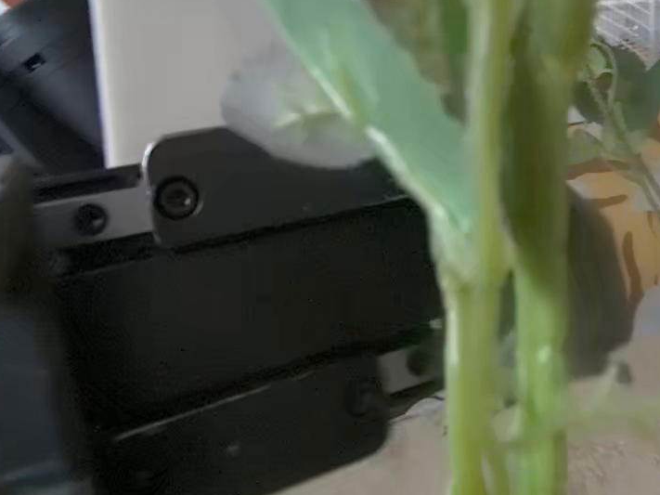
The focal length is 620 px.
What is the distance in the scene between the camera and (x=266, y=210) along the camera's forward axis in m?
0.135

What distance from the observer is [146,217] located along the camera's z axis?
0.441ft

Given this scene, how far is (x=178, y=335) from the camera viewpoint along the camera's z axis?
0.136 meters

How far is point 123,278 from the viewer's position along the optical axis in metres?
0.133

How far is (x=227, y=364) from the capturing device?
138mm
